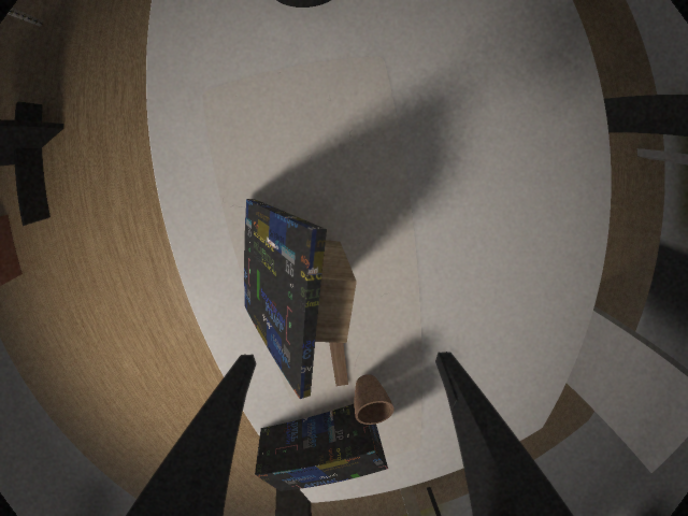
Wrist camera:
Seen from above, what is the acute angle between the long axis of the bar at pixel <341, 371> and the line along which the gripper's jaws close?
86°

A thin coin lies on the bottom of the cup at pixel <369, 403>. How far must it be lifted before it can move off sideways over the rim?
0.056 m

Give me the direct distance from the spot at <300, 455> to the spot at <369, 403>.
0.144 m

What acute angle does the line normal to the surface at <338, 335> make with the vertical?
0°

